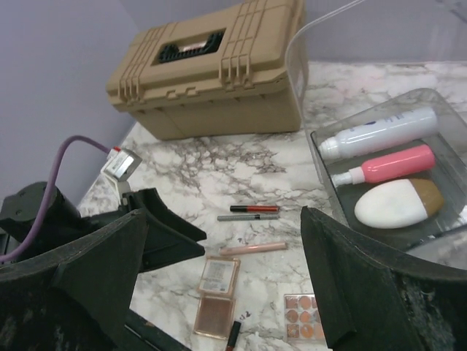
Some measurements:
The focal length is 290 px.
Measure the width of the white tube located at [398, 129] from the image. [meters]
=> 0.043 meters
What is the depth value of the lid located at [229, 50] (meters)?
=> 0.529 meters
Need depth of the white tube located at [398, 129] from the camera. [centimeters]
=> 38.9 centimeters
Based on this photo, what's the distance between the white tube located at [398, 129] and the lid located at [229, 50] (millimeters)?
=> 321 millimeters
